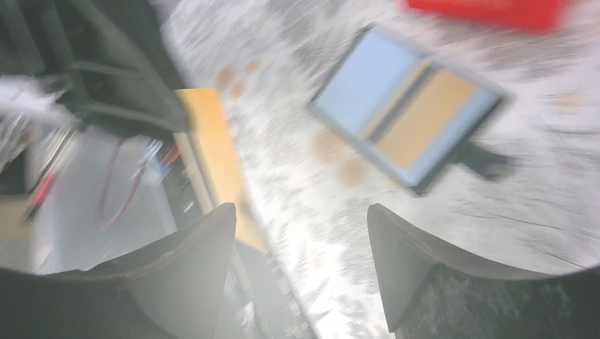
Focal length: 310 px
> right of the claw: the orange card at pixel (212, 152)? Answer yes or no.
No
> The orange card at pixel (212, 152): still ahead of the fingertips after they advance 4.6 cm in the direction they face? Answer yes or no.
No
